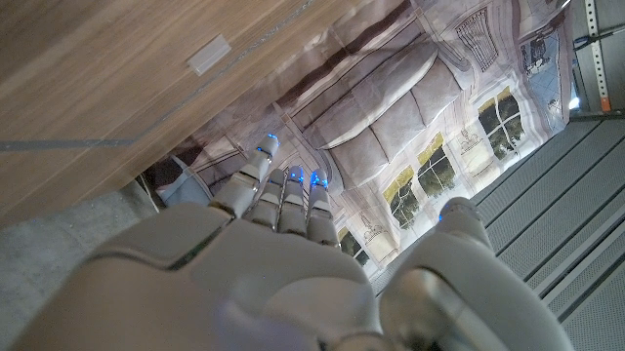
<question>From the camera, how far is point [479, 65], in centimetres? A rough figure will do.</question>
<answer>Around 80 centimetres</answer>
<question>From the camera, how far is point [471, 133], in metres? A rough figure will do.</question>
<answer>Around 0.89 metres</answer>
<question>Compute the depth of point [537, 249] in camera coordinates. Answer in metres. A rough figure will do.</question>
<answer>Around 1.31 metres</answer>
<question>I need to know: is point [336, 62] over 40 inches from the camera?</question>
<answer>No</answer>
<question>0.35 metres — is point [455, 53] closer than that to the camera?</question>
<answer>No</answer>
